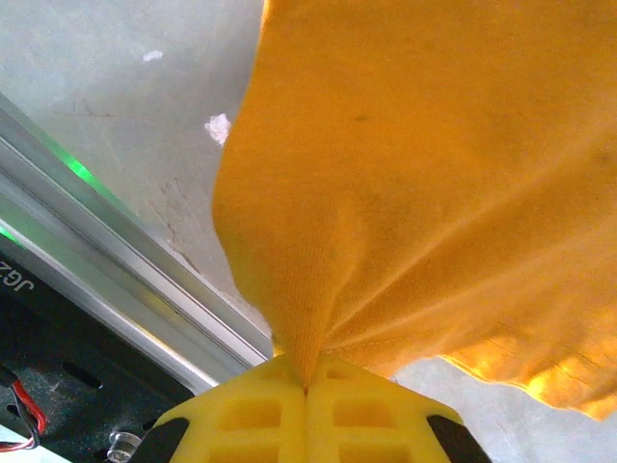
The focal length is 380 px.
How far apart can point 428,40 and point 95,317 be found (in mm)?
139

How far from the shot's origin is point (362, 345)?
0.377 feet

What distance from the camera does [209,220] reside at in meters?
0.111

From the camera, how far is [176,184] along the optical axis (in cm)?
10.6

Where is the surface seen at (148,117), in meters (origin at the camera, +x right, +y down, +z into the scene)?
(-0.040, -0.030, 0.097)

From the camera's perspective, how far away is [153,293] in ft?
0.425

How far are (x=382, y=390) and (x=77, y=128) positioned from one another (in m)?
0.098

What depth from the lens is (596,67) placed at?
8.4 centimetres

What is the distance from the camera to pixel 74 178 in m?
0.110

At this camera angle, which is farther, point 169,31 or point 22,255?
point 22,255

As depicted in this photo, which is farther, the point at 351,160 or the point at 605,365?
the point at 605,365

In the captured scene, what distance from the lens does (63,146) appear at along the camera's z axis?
0.333ft

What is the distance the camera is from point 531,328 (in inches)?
4.81

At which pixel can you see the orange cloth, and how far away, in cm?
(414,183), 9.4 cm

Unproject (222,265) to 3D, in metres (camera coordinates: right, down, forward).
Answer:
(-0.025, 0.010, 0.119)

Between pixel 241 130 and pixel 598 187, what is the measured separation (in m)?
0.094

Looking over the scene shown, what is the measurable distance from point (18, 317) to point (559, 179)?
0.563 feet
